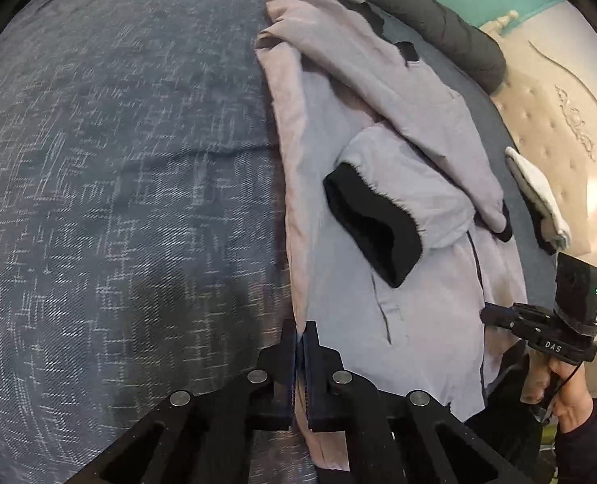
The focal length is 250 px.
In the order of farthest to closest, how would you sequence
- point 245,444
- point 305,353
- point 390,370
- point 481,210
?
point 481,210 → point 390,370 → point 305,353 → point 245,444

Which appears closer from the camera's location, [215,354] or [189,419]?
[189,419]

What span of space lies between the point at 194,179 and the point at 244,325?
0.293 feet

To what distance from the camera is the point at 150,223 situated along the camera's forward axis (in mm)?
119

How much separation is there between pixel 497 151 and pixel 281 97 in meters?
0.75

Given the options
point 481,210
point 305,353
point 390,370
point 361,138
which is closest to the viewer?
point 305,353

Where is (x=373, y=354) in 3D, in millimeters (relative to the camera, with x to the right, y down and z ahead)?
(52, 77, 156)

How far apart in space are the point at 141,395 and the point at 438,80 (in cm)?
66.2

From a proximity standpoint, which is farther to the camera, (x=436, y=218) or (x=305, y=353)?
(x=436, y=218)

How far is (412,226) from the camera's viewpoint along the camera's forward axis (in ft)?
0.60

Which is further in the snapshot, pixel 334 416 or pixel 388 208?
pixel 388 208

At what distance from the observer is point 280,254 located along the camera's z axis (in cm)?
14.7

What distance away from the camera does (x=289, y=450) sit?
11.2cm

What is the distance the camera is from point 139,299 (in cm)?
10.6

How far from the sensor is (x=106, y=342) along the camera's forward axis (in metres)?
0.09

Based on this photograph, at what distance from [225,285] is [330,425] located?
0.09 m

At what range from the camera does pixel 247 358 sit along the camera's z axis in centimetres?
12.1

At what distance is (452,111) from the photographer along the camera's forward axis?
36.9cm

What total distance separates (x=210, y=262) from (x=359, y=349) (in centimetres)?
10.9

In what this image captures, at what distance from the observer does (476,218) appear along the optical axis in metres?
0.28

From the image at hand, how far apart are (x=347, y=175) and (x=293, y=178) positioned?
4.9 cm

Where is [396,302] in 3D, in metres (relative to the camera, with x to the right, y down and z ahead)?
(0.074, 0.045, 0.177)

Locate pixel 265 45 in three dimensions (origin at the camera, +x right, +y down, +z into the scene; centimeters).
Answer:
(-3.1, -18.8, 18.5)
